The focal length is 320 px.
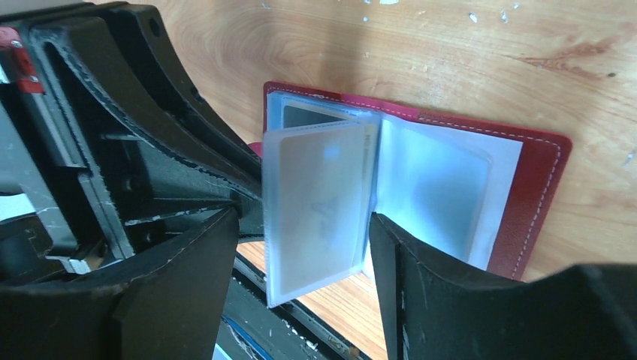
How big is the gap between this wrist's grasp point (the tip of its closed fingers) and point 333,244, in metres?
0.03

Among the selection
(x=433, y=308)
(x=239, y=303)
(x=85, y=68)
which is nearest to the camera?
(x=433, y=308)

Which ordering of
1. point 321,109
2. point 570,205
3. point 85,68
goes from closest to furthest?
point 85,68
point 570,205
point 321,109

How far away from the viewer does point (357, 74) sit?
0.535 feet

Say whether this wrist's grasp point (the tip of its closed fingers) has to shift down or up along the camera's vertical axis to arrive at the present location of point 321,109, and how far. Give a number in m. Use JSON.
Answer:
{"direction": "up", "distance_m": 0.055}

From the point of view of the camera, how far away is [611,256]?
11.9cm

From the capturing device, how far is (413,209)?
0.16 metres

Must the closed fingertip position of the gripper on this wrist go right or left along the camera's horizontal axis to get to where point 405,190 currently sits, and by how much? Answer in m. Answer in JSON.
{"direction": "right", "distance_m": 0.050}

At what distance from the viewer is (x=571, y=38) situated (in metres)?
0.11

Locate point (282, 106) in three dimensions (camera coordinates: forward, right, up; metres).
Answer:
(0.189, -0.019, 0.042)

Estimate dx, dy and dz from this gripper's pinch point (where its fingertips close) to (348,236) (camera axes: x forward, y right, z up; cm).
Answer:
(1.9, 2.3, -1.2)

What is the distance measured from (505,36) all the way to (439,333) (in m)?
0.11

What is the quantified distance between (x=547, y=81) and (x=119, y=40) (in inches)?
6.49

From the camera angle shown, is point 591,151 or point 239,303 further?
point 239,303

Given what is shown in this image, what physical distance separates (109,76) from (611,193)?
0.585ft

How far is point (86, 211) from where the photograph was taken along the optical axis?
131 mm

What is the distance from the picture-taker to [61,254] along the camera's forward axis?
12.9 centimetres

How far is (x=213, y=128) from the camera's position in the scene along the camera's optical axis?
148 millimetres

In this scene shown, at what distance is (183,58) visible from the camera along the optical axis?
0.835 feet

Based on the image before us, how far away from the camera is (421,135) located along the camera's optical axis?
14.6cm

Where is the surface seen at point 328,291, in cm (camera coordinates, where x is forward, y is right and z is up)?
(22.6, 0.9, -7.9)

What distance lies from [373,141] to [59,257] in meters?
0.14

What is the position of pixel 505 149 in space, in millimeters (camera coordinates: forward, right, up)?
(126, 75, 11)

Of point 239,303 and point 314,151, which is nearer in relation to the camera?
point 314,151

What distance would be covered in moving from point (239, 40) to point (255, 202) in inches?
4.74

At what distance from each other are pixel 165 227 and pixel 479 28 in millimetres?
162
